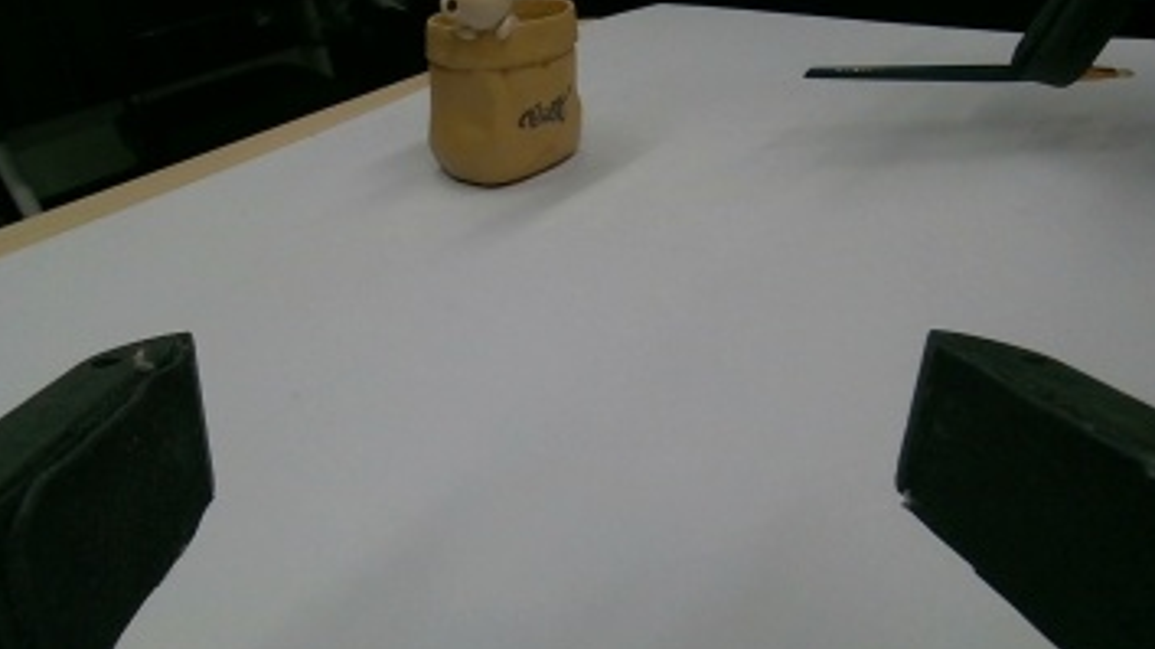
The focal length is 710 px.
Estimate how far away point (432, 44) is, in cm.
35.0
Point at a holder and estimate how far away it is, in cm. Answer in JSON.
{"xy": [504, 89], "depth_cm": 34.6}
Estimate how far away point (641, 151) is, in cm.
39.8
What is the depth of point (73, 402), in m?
0.073
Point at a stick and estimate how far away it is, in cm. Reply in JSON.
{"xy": [941, 73], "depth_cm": 35.7}
